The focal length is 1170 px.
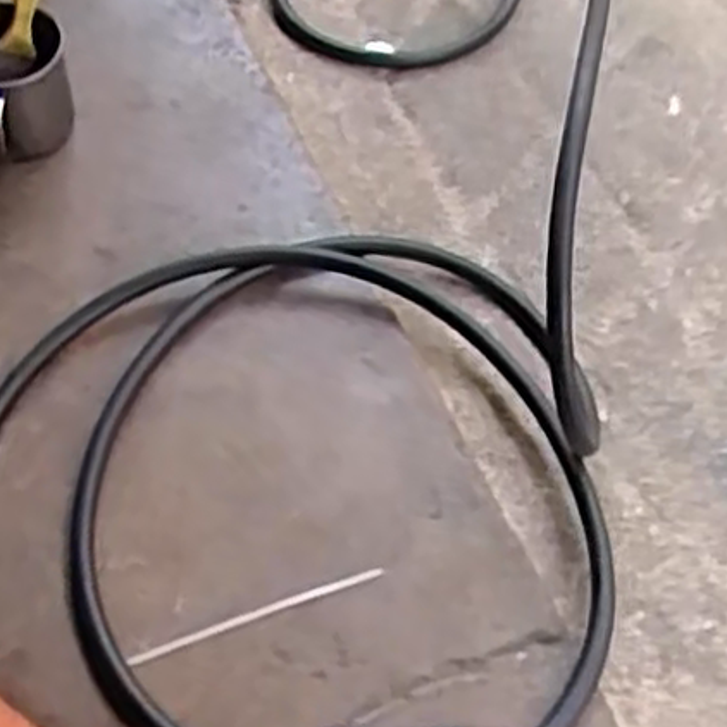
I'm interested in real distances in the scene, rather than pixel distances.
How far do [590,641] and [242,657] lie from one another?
0.199m

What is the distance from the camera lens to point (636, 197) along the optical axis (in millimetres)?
927

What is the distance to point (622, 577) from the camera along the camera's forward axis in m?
0.716

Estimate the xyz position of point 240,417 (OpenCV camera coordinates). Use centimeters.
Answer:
(-7.8, 3.4, 73.5)

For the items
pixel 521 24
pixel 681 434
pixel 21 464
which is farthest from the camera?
pixel 521 24

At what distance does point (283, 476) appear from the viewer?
28.17 inches

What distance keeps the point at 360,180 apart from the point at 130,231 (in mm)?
177

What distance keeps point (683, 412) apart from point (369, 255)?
23.7cm

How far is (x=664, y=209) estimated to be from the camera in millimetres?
926

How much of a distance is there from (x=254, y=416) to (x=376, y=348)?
98mm

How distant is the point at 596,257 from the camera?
0.877 m

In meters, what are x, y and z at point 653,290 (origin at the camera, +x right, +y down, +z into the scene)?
(0.213, -0.054, 0.869)

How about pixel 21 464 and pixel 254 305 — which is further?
pixel 254 305

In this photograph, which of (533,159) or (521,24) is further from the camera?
(521,24)

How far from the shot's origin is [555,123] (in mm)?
937

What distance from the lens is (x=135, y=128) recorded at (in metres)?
0.889

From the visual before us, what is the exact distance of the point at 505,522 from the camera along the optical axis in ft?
2.351

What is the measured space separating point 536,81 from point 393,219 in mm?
198

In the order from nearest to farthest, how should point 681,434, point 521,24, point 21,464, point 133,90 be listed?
point 21,464
point 681,434
point 133,90
point 521,24

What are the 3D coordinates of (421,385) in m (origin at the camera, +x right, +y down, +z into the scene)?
(0.038, 0.014, 0.773)

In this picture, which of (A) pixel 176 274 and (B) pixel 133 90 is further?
(B) pixel 133 90

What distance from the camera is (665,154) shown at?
3.150ft

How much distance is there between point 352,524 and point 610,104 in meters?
0.469
